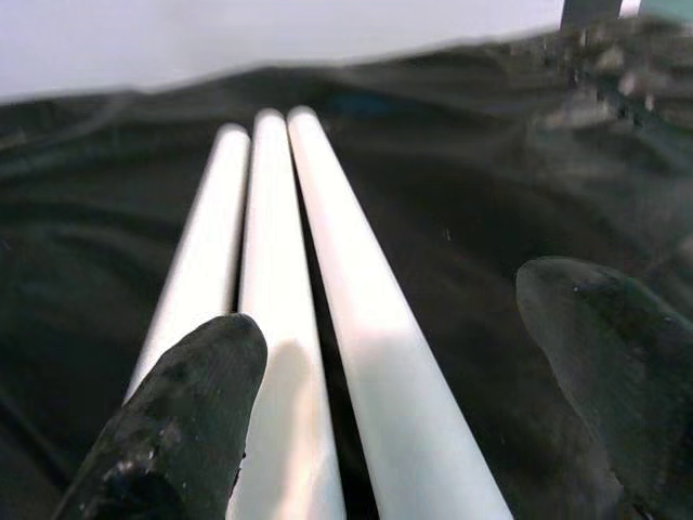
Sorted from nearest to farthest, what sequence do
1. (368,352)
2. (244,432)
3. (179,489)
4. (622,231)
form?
(179,489) < (244,432) < (368,352) < (622,231)

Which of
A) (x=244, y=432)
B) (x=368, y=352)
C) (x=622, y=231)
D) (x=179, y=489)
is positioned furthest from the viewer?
(x=622, y=231)

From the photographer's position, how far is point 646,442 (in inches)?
2.46

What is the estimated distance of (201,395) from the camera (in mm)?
70

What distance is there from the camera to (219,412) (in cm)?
7.3

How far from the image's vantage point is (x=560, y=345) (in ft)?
0.273

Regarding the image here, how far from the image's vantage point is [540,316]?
90mm

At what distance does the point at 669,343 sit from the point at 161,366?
79mm

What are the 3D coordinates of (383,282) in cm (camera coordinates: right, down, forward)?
(1.4, 1.0, 16.4)

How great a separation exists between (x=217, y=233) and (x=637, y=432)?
0.163m

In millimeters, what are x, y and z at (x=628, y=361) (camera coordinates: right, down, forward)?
(42, 16, 65)

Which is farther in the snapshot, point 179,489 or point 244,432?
point 244,432

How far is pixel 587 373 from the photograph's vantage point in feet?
0.244

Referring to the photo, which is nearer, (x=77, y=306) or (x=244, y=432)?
(x=244, y=432)

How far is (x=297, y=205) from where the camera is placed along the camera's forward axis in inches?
8.23

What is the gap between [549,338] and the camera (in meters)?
0.087

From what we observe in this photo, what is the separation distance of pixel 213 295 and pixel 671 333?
0.139m

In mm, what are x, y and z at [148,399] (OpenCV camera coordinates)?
(-30, 22, 65)

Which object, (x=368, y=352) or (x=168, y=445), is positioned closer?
(x=168, y=445)

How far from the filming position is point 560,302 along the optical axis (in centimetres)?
8.3

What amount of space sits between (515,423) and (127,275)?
0.177m

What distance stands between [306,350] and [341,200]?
0.273 ft
